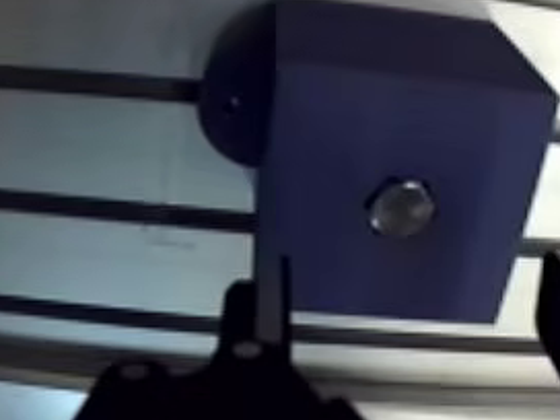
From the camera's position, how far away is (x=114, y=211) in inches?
11.75

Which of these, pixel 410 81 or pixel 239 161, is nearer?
pixel 410 81

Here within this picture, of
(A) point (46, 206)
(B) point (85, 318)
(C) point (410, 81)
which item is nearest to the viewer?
(C) point (410, 81)

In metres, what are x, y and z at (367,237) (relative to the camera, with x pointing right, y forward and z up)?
(0.024, 0.216, -0.008)

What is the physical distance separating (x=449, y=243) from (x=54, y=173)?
0.149 meters

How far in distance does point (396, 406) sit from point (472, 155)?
16.3cm

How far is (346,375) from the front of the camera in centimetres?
33.6

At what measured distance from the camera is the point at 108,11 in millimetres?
255

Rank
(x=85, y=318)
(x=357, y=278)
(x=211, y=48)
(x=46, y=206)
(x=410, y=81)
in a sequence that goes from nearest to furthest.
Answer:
(x=410, y=81) → (x=357, y=278) → (x=211, y=48) → (x=46, y=206) → (x=85, y=318)

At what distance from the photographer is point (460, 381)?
33.9cm

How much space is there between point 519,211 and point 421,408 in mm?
150

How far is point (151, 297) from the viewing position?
31.3 centimetres

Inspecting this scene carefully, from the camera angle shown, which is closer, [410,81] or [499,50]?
[410,81]

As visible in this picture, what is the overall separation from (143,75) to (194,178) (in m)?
0.044

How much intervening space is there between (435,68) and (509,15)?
0.230 ft

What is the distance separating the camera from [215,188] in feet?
0.948

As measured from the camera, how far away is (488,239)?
0.217 metres

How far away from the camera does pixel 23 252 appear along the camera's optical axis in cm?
30.3

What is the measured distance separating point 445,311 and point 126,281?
0.136m

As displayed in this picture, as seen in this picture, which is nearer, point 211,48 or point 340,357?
point 211,48

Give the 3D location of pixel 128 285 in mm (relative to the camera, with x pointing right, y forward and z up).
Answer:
(-60, 311, -30)

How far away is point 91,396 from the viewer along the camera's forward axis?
0.121 meters

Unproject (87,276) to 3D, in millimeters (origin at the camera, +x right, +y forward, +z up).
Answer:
(-77, 308, -27)
